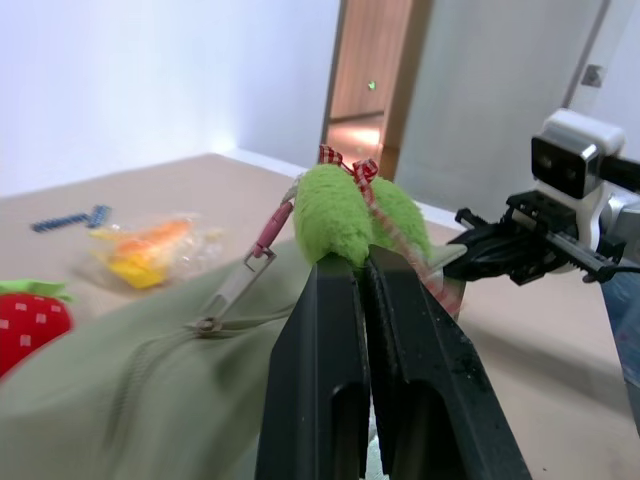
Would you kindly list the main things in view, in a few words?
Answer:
Bag, plush charm, plastic packet, strawberry-like item, robot grippers
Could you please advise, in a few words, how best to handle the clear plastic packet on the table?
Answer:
Pinch gently, avoid crushing it
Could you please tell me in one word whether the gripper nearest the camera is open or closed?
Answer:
Closed
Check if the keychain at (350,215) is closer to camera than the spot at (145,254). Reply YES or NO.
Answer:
YES
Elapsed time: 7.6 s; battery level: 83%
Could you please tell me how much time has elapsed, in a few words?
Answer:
7.6 s
